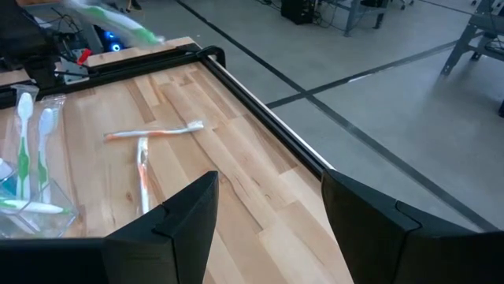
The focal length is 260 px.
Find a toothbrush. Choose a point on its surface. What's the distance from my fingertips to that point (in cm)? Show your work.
Where the fingertips would meet: pixel (275, 184), depth ≈ 10.9 cm
Toothbrush: pixel (25, 106), depth ≈ 31.1 cm
Forward = object depth - fingertip depth = 31.1 - 10.9 = 20.2 cm
Right of the fingertips ≈ -28.5 cm
Down from the fingertips ≈ -6.0 cm
Total distance = √(forward² + right² + down²) = √(20.2² + (-28.5)² + (-6.0)²) = 35.4 cm
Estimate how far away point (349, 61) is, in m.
2.593
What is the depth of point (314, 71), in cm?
242.8
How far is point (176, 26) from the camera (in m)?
3.231
